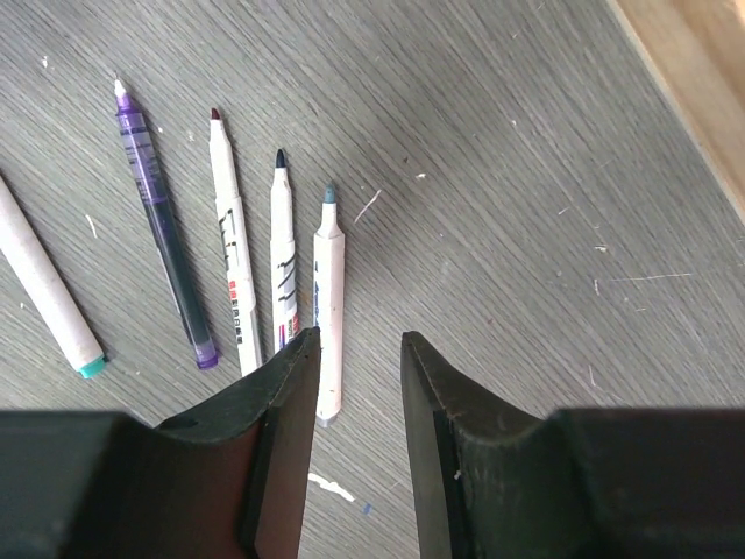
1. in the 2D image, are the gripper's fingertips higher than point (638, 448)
yes
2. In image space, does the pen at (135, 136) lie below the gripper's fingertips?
no
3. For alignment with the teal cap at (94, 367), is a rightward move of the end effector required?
no
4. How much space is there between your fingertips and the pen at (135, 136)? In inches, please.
4.4 inches
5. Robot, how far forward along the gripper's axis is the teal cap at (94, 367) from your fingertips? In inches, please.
0.8 inches
